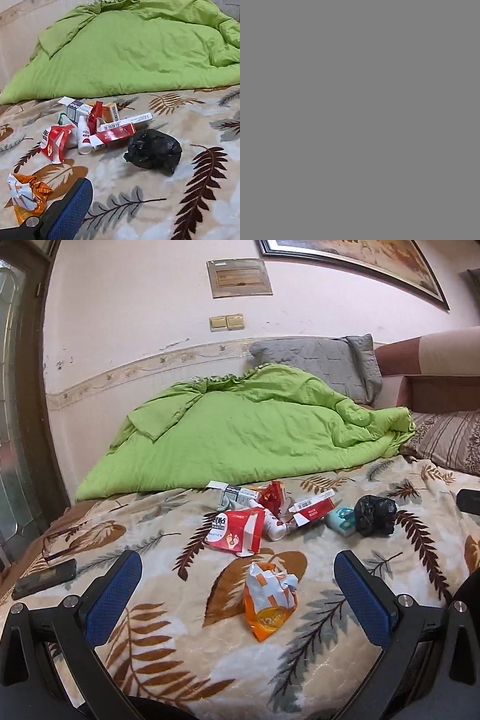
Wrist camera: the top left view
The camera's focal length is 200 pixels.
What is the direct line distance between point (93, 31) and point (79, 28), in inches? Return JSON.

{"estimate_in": 2.8}

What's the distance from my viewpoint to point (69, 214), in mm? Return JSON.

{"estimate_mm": 88}

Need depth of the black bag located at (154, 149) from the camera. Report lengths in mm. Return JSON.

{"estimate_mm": 274}

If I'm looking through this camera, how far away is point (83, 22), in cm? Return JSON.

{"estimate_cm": 78.4}

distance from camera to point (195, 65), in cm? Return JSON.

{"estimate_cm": 66.5}

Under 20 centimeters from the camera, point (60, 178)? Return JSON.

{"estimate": false}

